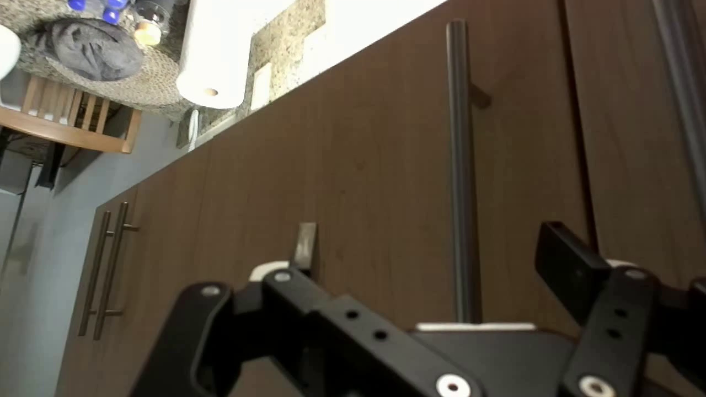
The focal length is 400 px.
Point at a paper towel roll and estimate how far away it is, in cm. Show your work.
Location: (212, 76)
Endpoints: (182, 48), (249, 56)
Size in the image = sqrt((249 - 182)^2 + (56 - 48)^2) = 67 px
Real size: about 15.8 cm
Depth = focal length * real size / size in the image = 400 * 15.8 / 67 = 94.3 cm
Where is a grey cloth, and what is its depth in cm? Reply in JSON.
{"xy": [89, 44], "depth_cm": 100.4}
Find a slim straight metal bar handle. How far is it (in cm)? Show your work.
Location: (103, 232)
Endpoints: (84, 335), (110, 212)
Size in the image = sqrt((110 - 84)^2 + (335 - 212)^2) = 126 px
Real size: about 20.2 cm
Depth = focal length * real size / size in the image = 400 * 20.2 / 126 = 64.1 cm
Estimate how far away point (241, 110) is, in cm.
117.2
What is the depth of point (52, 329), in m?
2.465
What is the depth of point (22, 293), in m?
3.457
